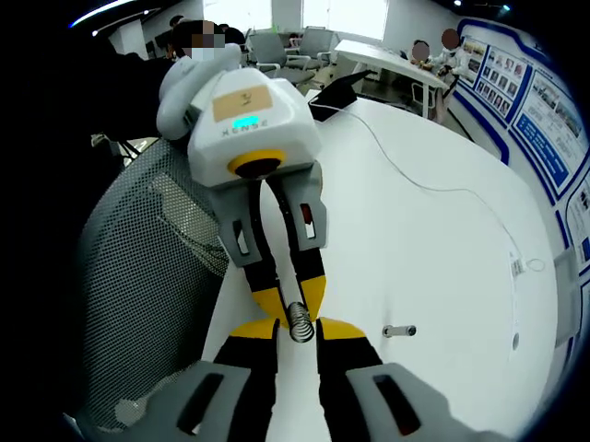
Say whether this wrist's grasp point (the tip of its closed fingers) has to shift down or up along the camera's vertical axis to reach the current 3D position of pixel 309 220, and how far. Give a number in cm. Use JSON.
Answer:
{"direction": "up", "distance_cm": 6.7}

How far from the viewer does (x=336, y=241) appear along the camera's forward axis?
26.3cm

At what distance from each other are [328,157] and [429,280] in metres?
0.277

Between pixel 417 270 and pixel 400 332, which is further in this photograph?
pixel 417 270

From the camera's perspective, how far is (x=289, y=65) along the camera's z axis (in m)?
1.733

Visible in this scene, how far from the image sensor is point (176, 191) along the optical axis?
196mm

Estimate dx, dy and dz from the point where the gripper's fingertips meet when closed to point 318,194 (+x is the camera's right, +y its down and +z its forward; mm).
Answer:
(10, -85, 11)

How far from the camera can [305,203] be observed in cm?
13.6

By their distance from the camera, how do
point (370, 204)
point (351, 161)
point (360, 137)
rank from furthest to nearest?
point (360, 137)
point (351, 161)
point (370, 204)

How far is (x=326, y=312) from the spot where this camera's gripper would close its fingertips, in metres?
0.104

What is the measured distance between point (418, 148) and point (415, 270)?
321mm

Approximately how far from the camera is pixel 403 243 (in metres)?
0.262

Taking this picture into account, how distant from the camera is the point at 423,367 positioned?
0.170m

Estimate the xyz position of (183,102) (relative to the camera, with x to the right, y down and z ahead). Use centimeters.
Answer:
(-5.3, -5.8, 6.5)

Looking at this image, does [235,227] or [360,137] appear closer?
[235,227]

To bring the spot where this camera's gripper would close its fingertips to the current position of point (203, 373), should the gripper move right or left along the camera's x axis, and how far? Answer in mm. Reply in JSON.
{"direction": "left", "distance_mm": 36}

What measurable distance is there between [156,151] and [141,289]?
158 millimetres

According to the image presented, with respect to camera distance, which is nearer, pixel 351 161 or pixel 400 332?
pixel 400 332

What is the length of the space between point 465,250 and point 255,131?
0.377 metres

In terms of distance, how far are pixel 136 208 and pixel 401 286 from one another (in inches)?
13.31

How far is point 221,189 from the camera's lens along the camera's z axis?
0.124 m

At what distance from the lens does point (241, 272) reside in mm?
240

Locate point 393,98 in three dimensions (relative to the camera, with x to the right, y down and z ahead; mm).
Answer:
(1301, -1783, 2007)

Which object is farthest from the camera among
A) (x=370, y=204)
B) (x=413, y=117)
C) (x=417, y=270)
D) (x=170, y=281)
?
(x=413, y=117)

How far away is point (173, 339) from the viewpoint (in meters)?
0.199

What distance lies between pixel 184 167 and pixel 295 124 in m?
0.186

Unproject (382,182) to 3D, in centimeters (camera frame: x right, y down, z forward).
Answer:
(15.0, -8.0, 32.0)
